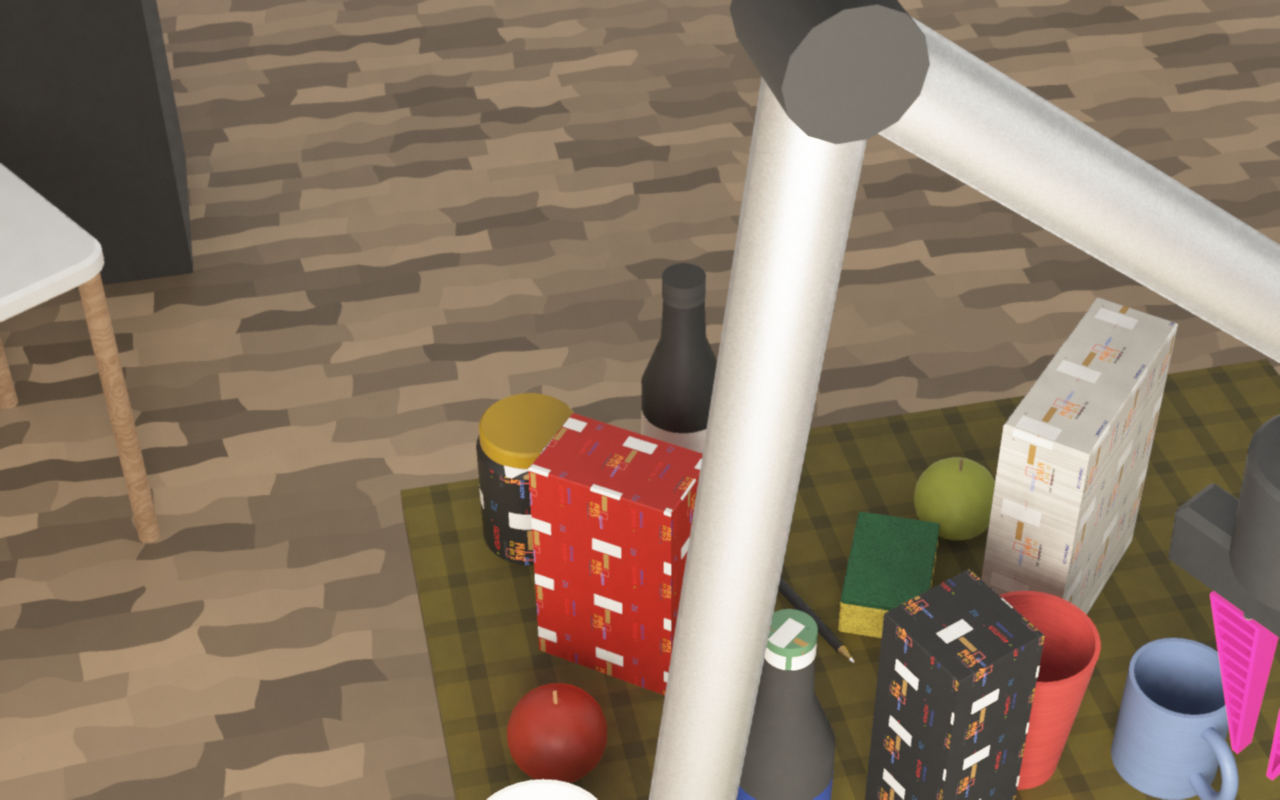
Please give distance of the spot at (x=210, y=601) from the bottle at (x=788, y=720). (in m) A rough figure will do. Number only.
1.5
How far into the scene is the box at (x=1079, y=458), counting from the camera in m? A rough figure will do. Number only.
1.2
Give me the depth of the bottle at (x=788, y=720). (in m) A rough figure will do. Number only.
1.1
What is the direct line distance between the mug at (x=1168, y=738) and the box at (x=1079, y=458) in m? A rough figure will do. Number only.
0.2
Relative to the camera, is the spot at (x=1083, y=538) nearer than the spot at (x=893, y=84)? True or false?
False.
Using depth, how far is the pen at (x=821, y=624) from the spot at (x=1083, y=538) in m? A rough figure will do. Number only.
0.2
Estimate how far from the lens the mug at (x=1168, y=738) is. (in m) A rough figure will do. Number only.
1.2
